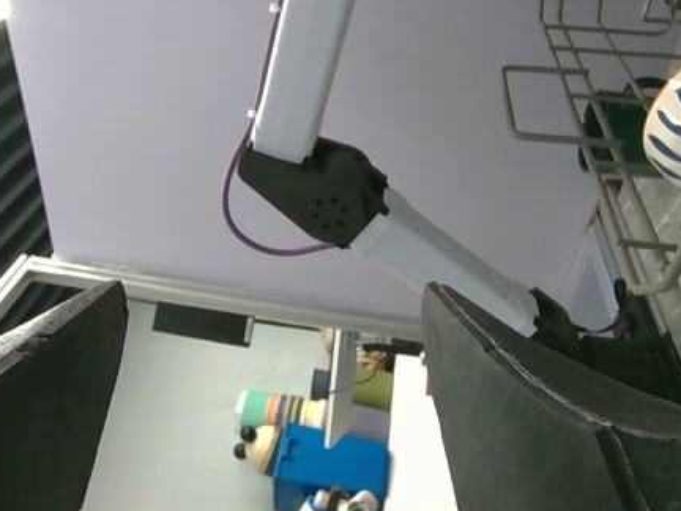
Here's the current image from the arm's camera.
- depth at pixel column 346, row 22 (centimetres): 48
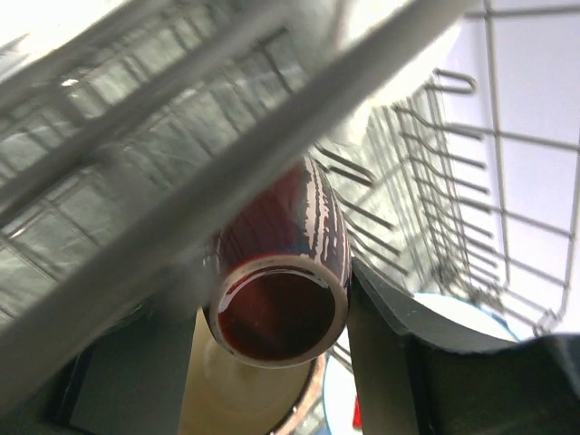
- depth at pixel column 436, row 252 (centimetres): 53
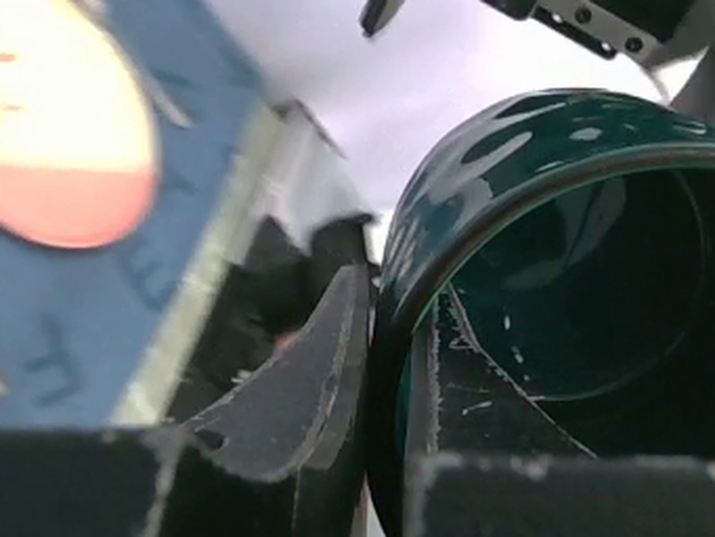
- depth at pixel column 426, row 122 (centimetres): 96
